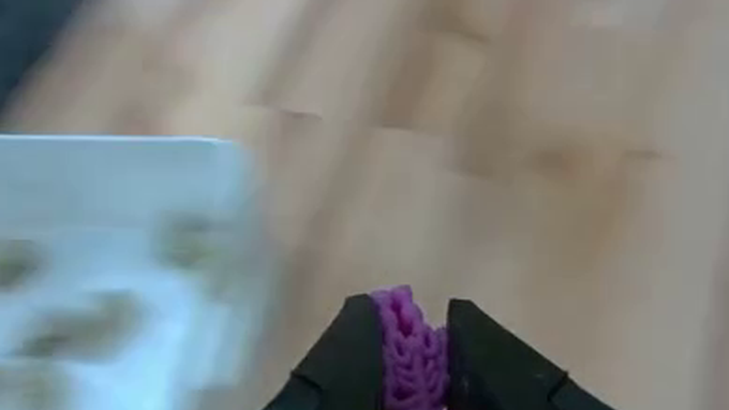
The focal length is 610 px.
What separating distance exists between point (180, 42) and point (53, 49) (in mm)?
106

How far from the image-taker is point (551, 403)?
68 mm

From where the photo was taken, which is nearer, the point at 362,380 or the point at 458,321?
the point at 362,380

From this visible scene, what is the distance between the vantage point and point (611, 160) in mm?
299

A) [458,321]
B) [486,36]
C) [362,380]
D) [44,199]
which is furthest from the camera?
[486,36]

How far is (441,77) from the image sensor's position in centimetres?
34.9

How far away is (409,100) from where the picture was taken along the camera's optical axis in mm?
346

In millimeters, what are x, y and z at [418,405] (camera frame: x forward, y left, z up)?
(89, -8, -30)

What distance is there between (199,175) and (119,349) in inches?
4.02

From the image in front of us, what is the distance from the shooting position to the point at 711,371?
0.241m

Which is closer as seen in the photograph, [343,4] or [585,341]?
[585,341]

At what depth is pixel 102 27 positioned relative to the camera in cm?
44.4

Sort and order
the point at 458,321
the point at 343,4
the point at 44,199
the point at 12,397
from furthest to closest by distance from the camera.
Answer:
1. the point at 343,4
2. the point at 44,199
3. the point at 12,397
4. the point at 458,321

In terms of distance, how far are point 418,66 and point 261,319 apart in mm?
171

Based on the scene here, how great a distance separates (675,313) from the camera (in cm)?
25.6

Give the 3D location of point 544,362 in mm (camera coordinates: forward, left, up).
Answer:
(80, -24, -21)

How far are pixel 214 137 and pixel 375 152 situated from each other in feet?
0.333

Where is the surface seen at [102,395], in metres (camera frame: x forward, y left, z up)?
(0.287, 0.127, -0.092)

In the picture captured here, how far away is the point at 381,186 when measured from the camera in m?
0.320

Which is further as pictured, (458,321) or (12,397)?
(12,397)

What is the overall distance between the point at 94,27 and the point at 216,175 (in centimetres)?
25.6

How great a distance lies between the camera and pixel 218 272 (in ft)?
1.000

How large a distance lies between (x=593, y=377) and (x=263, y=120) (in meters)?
0.226
